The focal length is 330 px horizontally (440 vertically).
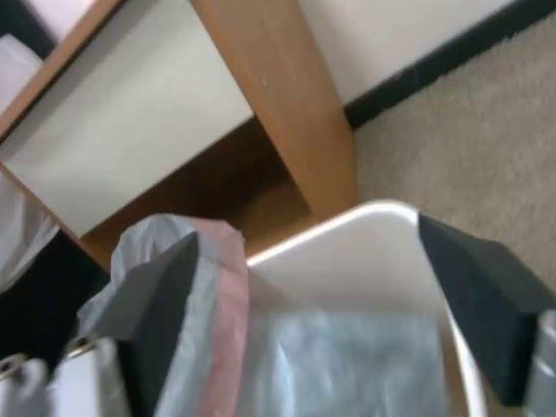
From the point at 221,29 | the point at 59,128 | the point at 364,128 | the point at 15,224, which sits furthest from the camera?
the point at 364,128

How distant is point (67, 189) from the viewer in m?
0.49

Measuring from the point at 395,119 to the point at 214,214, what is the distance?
0.43 m

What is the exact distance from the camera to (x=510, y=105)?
1.788ft

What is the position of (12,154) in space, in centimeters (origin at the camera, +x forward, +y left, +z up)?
(45.8, 36.4, 5.5)

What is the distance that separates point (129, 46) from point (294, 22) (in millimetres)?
312

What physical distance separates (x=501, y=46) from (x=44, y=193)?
31.99 inches

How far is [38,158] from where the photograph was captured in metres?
0.46

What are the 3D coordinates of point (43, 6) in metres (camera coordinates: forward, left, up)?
(0.685, 0.482, 0.312)

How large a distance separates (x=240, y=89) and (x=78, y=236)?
35.5 centimetres

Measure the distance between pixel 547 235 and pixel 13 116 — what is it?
0.68 m

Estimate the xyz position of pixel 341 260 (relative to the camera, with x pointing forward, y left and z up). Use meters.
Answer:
(0.244, -0.047, -0.029)

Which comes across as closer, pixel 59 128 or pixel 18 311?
pixel 59 128

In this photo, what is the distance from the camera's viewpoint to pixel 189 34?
1.139 ft

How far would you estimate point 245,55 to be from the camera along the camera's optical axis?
1.234 ft

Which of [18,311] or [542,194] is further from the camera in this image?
[18,311]

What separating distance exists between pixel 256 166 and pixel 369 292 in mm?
540

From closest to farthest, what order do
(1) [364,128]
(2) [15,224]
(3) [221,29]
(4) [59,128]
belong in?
(3) [221,29] → (4) [59,128] → (2) [15,224] → (1) [364,128]

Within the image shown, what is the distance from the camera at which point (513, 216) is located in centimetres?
45.3

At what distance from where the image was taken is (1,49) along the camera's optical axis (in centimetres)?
62.2

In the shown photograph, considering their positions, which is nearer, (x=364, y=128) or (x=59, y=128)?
(x=59, y=128)

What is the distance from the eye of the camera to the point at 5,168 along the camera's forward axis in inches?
18.65

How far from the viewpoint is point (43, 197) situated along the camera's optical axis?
500 mm
